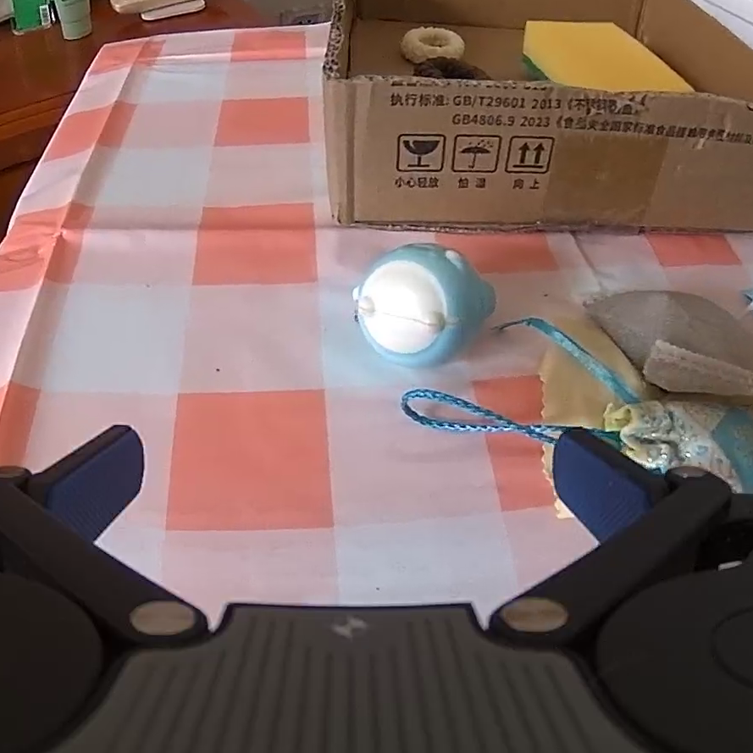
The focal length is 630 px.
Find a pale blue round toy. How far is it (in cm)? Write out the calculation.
Pixel: (419, 303)
Edge pixels: (376, 351), (465, 258)
Apparent size = √((465 - 376)² + (351 - 258)²) = 129 px
Real size ≈ 4.5 cm
Depth = focal length × real size / apparent size = 630 × 4.5 / 129 = 22.0 cm
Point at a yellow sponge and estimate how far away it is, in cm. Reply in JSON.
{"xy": [600, 52], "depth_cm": 34.3}
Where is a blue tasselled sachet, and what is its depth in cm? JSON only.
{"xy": [703, 434], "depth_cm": 18.3}
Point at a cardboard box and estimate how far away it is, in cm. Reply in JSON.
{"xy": [567, 170], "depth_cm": 27.2}
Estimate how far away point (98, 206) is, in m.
0.30
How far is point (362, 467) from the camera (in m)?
0.21
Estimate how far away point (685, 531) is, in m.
0.07
